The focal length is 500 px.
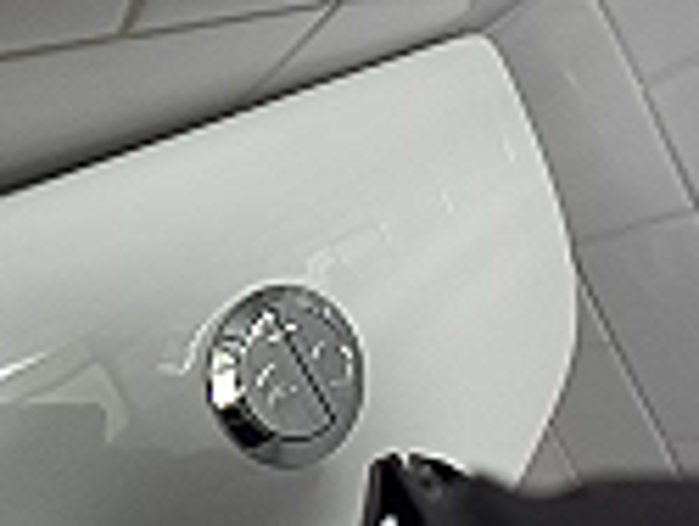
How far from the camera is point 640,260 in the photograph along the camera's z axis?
13.20 inches

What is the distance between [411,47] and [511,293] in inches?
5.48

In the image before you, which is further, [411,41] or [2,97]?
[411,41]

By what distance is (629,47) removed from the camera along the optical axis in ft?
0.97

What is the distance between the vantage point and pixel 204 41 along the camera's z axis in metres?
0.14

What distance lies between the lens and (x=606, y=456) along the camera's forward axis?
1.345ft

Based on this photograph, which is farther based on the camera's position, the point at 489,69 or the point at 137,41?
the point at 489,69

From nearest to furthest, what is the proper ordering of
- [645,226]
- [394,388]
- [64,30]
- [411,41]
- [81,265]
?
[64,30] → [81,265] → [394,388] → [411,41] → [645,226]

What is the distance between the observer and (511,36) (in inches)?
13.06

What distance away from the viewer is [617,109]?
1.021ft

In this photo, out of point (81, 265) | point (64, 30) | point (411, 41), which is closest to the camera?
point (64, 30)

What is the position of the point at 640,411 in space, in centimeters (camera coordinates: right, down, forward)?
(20.9, 10.7, 37.6)

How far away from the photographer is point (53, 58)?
107 mm

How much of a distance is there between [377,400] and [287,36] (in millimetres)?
131

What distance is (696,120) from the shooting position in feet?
0.95

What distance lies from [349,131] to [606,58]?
0.18m

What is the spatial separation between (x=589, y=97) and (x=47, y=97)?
0.30 m

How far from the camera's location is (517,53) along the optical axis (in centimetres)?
33.3

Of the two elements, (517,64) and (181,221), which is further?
(517,64)

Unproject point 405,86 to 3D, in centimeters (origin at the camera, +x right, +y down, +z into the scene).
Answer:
(2.7, -8.6, 24.9)

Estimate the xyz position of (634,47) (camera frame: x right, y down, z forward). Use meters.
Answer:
(0.157, -0.119, 0.295)

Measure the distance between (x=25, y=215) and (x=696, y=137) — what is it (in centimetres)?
32.7

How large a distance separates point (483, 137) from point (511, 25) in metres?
0.10
